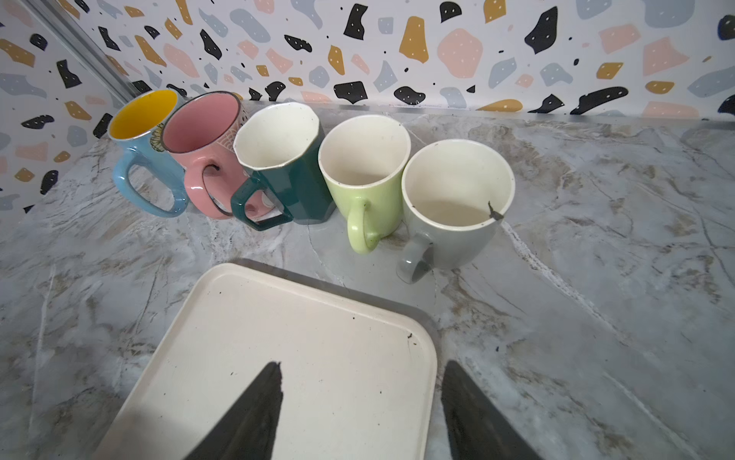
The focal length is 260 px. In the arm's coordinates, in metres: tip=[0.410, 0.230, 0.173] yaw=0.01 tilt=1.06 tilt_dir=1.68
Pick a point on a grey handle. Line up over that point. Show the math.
Grey handle: at (417, 256)
Going straight down, the gripper lands at: (391, 393)
Offset right in the image ≈ 0.031 m
Offset up in the image ≈ 0.075 m
Image right, in the arm's axes = (cos(yaw), sin(yaw)) = (cos(0.01), sin(0.01)) = (1.000, 0.010)
Image up, in the arm's axes = (-sin(yaw), cos(yaw)) = (-0.010, 1.000)
Move = offset right × image right + offset up × image up = 0.031 × (1.000, 0.010) + 0.075 × (-0.010, 1.000) = (0.030, 0.075) m
Goal = tip + move = (0.410, 0.230) + (0.030, 0.075) = (0.440, 0.305) m
Distance to move = √(0.030² + 0.075²) = 0.081 m
Lined up before moving (within 0.02 m)? 0.081 ≥ 0.02, so no
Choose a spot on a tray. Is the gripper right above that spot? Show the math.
Tray: at (356, 355)
Going straight down, the gripper lands at: (391, 393)
Offset right in the image ≈ -0.031 m
Offset up in the image ≈ 0.029 m
Image right, in the arm's axes = (cos(yaw), sin(yaw)) = (cos(0.01), sin(0.01)) = (1.000, 0.010)
Image up, in the arm's axes = (-sin(yaw), cos(yaw)) = (-0.010, 1.000)
Move = offset right × image right + offset up × image up = -0.031 × (1.000, 0.010) + 0.029 × (-0.010, 1.000) = (-0.031, 0.029) m
Goal = tip + move = (0.410, 0.230) + (-0.031, 0.029) = (0.379, 0.259) m
Distance to move = √((-0.031)² + 0.029²) = 0.042 m
Lined up (within 0.02 m)? 0.042 ≥ 0.02, so no
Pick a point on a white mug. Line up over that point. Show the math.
White mug: at (458, 176)
Going straight down, the gripper lands at: (391, 393)
Offset right in the image ≈ 0.076 m
Offset up in the image ≈ 0.151 m
Image right, in the arm's axes = (cos(yaw), sin(yaw)) = (cos(0.01), sin(0.01)) = (1.000, 0.010)
Image up, in the arm's axes = (-sin(yaw), cos(yaw)) = (-0.010, 1.000)
Move = offset right × image right + offset up × image up = 0.076 × (1.000, 0.010) + 0.151 × (-0.010, 1.000) = (0.074, 0.152) m
Goal = tip + move = (0.410, 0.230) + (0.074, 0.152) = (0.484, 0.382) m
Distance to move = √(0.074² + 0.152²) = 0.169 m
Lined up before moving (within 0.02 m)? 0.169 ≥ 0.02, so no
